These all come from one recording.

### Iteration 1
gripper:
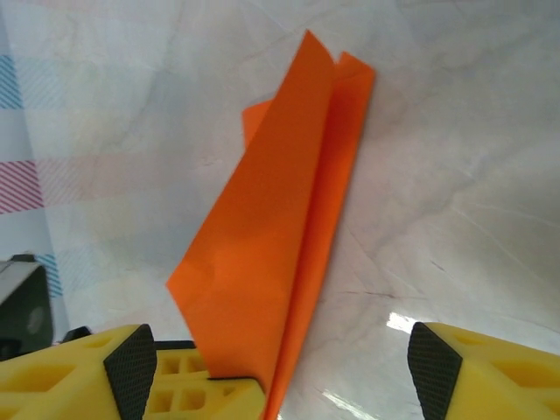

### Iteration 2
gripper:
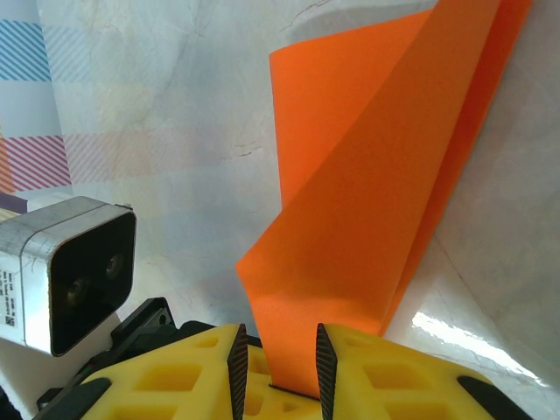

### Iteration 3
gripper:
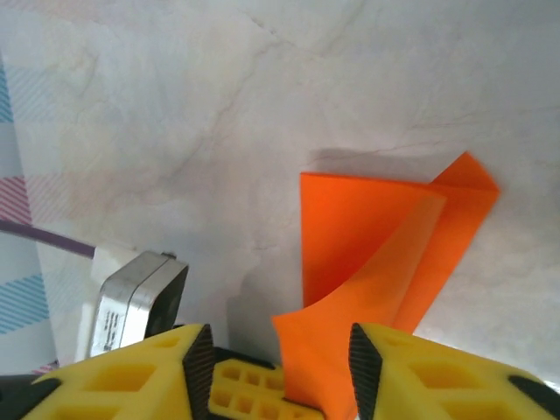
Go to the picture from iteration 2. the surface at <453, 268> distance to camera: 9.4 centimetres
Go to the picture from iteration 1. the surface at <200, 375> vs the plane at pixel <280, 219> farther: the surface at <200, 375>
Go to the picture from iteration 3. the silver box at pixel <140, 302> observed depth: 13.7 centimetres
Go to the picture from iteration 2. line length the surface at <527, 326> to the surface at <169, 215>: 21.8 centimetres
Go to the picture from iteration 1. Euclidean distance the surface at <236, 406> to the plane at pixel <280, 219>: 8.2 centimetres
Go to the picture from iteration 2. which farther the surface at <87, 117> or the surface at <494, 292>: the surface at <87, 117>
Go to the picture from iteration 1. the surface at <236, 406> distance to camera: 14.3 centimetres
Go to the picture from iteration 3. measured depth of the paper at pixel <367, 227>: 13.9 centimetres
